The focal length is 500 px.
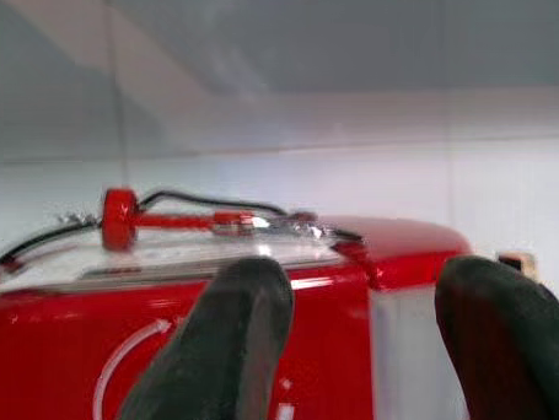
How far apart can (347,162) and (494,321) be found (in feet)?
1.25

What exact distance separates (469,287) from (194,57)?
0.39m

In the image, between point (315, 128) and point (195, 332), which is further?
point (315, 128)

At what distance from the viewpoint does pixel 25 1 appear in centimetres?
41.4

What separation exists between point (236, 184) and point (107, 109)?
11.9 cm

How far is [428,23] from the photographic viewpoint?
449 millimetres

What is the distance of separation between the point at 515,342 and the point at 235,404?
1.48 inches

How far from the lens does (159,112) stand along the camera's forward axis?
0.42 meters

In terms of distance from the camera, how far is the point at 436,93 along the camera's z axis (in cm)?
45.4

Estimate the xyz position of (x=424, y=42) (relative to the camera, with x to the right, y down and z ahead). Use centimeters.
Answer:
(13.3, -15.3, 44.9)

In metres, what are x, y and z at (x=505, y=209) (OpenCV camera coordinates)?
(0.222, -0.001, 0.473)

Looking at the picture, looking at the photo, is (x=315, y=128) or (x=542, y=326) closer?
(x=542, y=326)

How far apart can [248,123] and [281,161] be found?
43 millimetres

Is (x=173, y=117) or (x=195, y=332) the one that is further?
(x=173, y=117)

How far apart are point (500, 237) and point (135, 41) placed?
0.38m

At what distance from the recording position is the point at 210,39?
42.7cm

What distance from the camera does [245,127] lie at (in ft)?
1.42

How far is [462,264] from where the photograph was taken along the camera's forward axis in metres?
0.09

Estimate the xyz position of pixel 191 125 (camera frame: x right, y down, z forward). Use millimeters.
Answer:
(-73, -70, 426)

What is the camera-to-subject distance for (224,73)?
42.7cm

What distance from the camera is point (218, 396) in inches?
2.35
